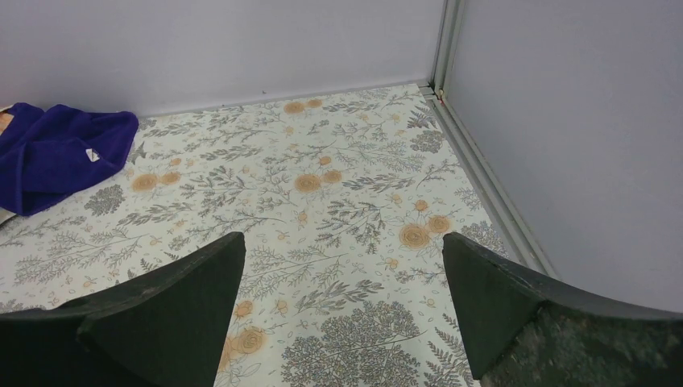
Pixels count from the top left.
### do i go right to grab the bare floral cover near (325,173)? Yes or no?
no

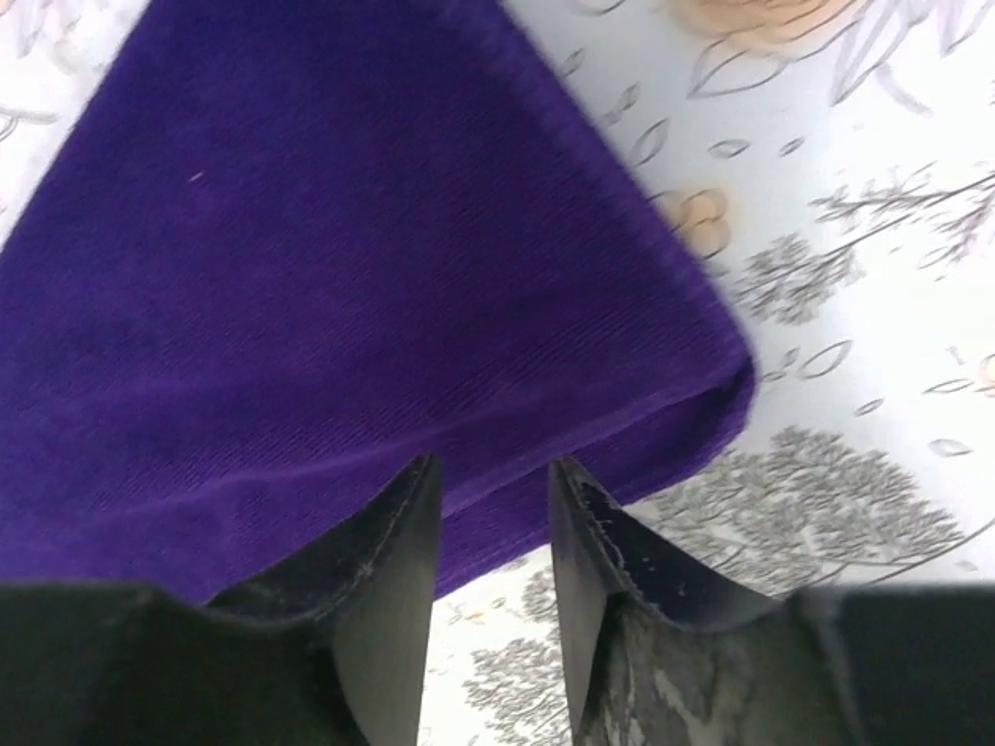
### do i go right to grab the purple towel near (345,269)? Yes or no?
no

